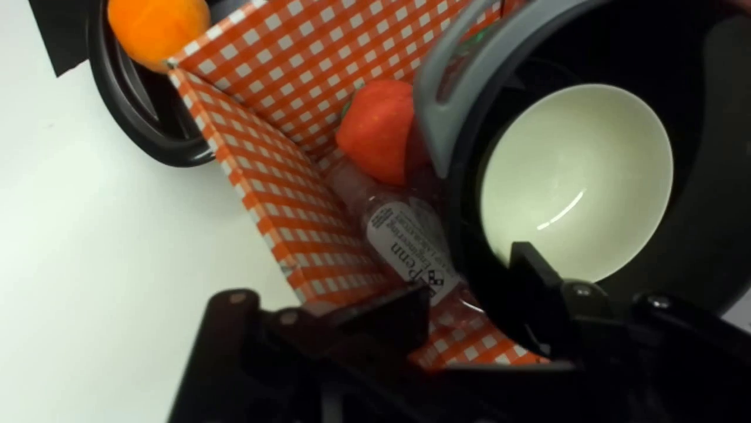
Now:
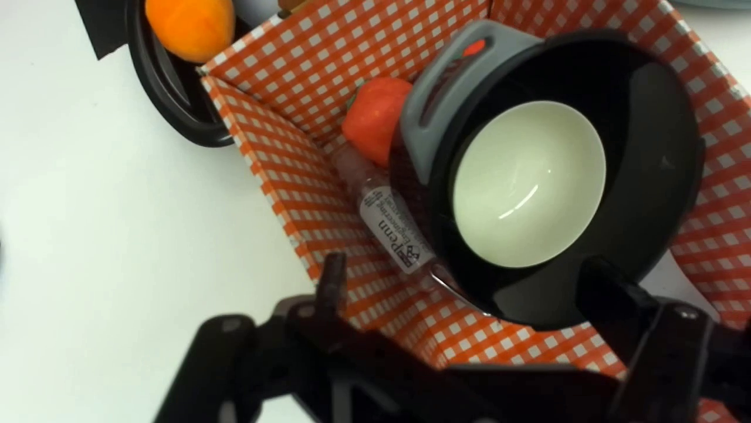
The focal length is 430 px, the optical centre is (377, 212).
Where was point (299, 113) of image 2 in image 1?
[289, 120]
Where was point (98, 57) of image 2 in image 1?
[57, 74]
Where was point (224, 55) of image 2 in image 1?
[196, 44]
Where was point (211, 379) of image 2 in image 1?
on the gripper
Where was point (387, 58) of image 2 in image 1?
[390, 55]
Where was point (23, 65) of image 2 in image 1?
out of view
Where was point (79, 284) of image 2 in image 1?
[28, 339]
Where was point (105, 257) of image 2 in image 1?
[60, 304]
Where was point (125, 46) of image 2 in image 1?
[87, 61]
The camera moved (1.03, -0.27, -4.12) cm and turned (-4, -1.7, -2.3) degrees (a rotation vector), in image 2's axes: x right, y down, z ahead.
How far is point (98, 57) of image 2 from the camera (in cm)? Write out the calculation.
In image 1: (57, 74)
Lens distortion: small
Corrected for the turn = (57, 74) rotated by (4, 1.7, 2.3) degrees = (75, 31)
Disparity in y = 31 - 57 = -26 px
Pixels from centre = 31 - 212 = -181 px
Depth = (focal length · move down - pixels from centre · move ahead) / disparity = (430 · (-0.27) - (-181) · (-4.12)) / (-26) = (-116.1 - 745.72) / (-26) = -861.82 / (-26) = 33.1 cm
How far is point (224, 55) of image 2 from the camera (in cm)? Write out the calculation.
In image 1: (196, 44)
Lens distortion: small
Corrected for the turn = (196, 44) rotated by (4, 1.7, 2.3) degrees = (213, 4)
Disparity in y = 4 - 55 = -51 px
Pixels from centre = 4 - 212 = -208 px
Depth = (focal length · move down - pixels from centre · move ahead) / disparity = (430 · (-0.27) - (-208) · (-4.12)) / (-51) = (-116.1 - 856.96) / (-51) = -973.06 / (-51) = 19.1 cm
